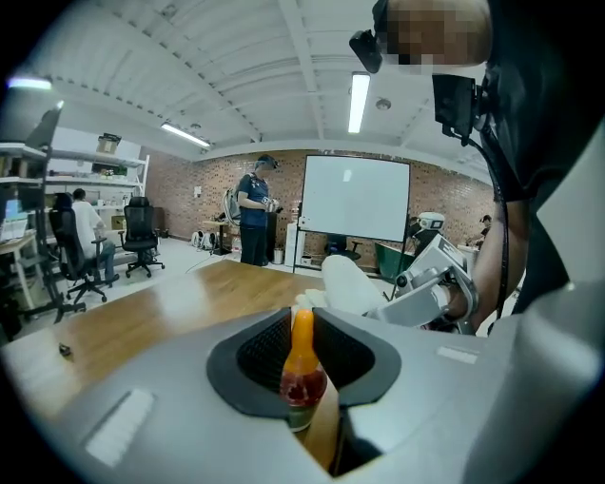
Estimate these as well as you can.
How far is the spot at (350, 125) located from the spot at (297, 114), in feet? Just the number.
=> 3.7
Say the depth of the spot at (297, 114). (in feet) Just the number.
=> 7.2
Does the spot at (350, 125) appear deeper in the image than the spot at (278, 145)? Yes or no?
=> no
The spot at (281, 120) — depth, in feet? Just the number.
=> 7.8
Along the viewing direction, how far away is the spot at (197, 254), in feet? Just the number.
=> 9.2
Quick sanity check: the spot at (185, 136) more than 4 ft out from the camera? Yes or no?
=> yes
